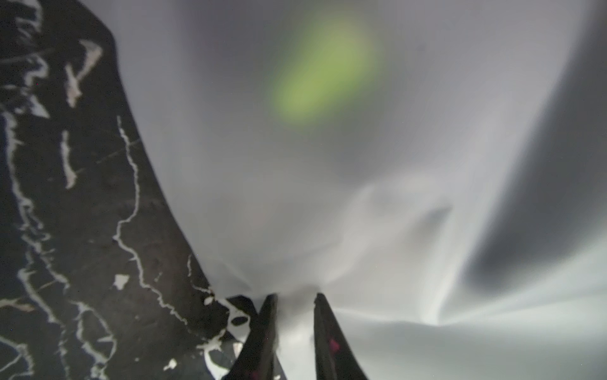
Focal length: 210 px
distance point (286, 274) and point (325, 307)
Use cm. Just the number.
2.1
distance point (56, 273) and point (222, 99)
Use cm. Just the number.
8.4
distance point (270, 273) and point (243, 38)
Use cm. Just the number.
8.8
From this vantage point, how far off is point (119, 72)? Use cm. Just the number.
7.0
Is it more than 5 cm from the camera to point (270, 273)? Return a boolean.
true
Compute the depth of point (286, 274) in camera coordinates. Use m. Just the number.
0.096
